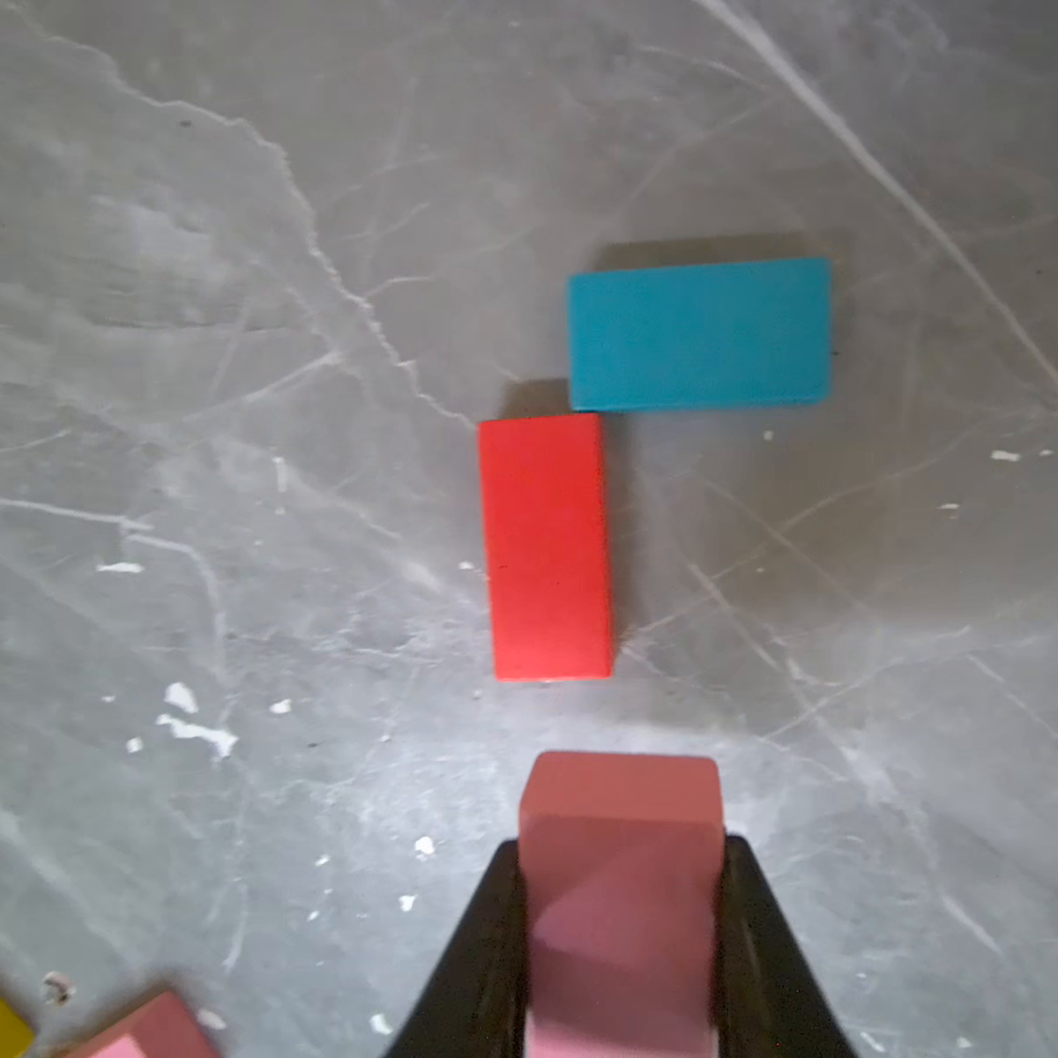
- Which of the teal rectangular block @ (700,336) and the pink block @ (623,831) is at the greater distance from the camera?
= teal rectangular block
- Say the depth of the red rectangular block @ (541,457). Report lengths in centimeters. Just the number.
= 14.4
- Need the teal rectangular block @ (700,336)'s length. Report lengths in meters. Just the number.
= 0.060
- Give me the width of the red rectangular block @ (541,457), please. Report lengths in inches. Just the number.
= 1.2
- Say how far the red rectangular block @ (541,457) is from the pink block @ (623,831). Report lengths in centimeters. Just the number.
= 8.5
